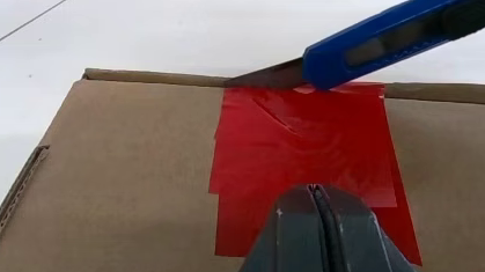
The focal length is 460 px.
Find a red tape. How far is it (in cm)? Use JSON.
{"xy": [302, 142], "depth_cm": 12.0}
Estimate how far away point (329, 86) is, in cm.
13.2
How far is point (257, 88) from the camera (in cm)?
13.4
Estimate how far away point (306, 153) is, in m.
0.118
